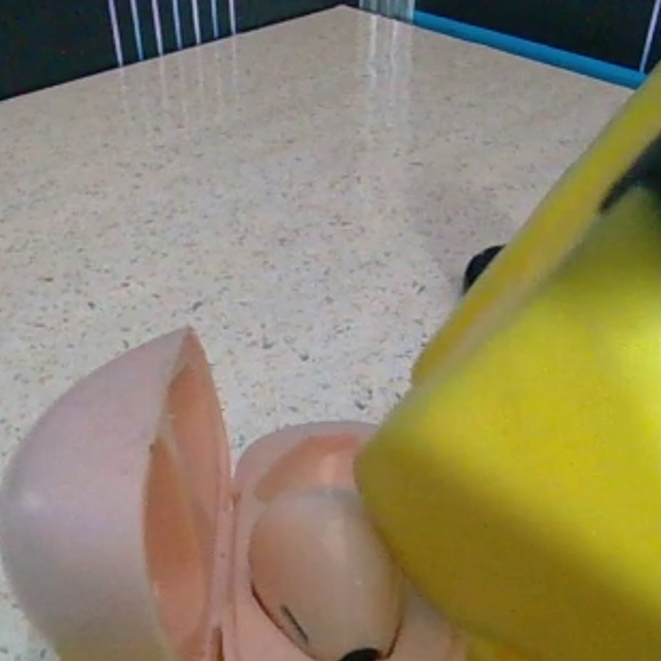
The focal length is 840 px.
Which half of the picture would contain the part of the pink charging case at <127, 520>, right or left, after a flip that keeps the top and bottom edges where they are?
Right
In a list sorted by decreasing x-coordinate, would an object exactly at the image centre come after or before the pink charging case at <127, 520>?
Before
